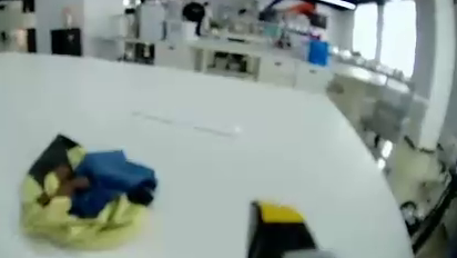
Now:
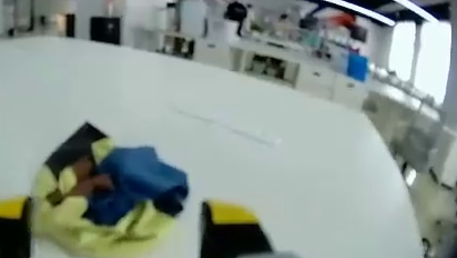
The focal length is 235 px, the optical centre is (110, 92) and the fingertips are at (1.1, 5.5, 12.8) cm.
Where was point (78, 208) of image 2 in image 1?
[63, 206]
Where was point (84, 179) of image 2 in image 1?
[65, 182]
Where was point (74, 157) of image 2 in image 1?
[54, 164]
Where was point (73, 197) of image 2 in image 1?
[58, 197]
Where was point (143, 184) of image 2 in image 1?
[116, 181]
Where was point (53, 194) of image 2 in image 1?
[41, 197]
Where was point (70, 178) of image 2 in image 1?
[54, 182]
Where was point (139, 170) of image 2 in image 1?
[111, 170]
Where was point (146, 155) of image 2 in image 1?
[116, 157]
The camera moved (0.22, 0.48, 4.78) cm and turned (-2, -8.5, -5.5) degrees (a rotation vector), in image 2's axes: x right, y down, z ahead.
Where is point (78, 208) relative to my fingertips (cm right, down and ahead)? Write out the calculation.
Match in image 1: (63, 206)
Lens distortion: large, but it mostly cancels out here
With the camera's turn undone = (63, 206) rotated by (2, 8.5, 5.5) degrees = (89, 191)
Disparity in y = 191 - 208 = -17 px
Pixels from centre = 191 - 92 = 99 px
Depth = (focal length · move down - pixels from centre · move ahead) / disparity = (235 · 0.48 - 99 · 4.78) / (-17) = (112.8 - 473.22) / (-17) = -360.42 / (-17) = 21.2 cm
Right of the camera ≈ -3.3 cm
Down from the camera ≈ 11.6 cm
From the fingertips = (right, down, depth) - fingertips = (-3.3, 11.6, 21.2) - (1.1, 5.5, 12.8) = (-4.4, 6.1, 8.4) cm
Would the fingertips close on that exact spot? no
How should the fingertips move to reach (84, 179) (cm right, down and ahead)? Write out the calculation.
Match in image 1: (65, 182)
Lens distortion: too large to triangulate
Depth ≈ 24.3 cm
Right of the camera ≈ -2.8 cm
Down from the camera ≈ 9.5 cm
From the fingertips = (right, down, depth) - fingertips = (-2.8, 9.5, 24.3) - (1.1, 5.5, 12.8) = (-3.9, 4.0, 11.5) cm
Would the fingertips close on that exact spot? no
